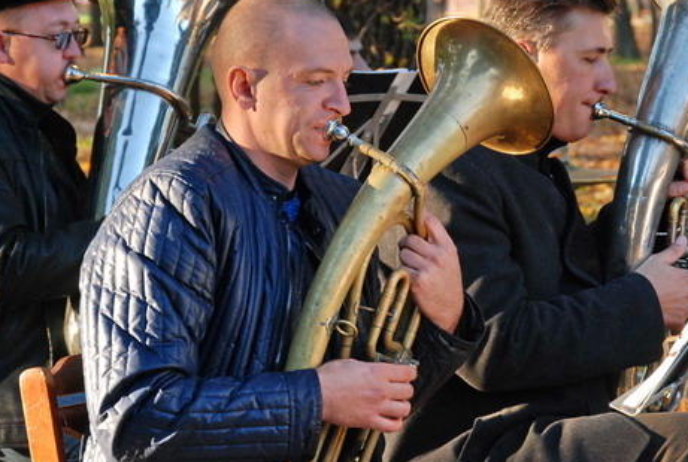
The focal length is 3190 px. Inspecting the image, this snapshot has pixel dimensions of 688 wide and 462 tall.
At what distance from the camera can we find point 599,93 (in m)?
7.43

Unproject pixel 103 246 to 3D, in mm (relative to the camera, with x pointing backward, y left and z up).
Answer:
(-5203, 391, -25)

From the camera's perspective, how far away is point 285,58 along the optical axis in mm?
5484

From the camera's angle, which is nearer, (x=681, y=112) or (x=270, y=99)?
(x=270, y=99)

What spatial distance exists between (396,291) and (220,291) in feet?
1.38

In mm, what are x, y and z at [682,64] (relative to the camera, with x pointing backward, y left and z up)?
(-8482, -904, 444)

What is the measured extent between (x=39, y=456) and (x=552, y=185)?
2127mm

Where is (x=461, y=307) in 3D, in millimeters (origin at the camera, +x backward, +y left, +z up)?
(-5953, -220, -144)

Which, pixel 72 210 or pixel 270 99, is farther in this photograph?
pixel 72 210

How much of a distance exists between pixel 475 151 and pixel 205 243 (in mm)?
1903

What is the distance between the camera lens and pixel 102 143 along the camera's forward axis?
8.28 metres

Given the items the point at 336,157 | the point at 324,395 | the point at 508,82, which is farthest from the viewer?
the point at 336,157

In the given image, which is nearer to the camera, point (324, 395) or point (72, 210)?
point (324, 395)

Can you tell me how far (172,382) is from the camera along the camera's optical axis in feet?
16.4

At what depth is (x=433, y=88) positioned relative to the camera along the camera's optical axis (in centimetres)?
611

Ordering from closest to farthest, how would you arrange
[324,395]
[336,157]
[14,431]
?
1. [324,395]
2. [14,431]
3. [336,157]

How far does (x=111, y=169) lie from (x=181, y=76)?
0.54 metres

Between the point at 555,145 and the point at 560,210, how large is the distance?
31 centimetres

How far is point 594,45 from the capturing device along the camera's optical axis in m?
7.39

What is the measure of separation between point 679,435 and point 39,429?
1500mm

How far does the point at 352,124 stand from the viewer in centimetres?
917

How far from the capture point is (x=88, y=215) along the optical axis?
26.1 feet

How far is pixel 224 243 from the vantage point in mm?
5281
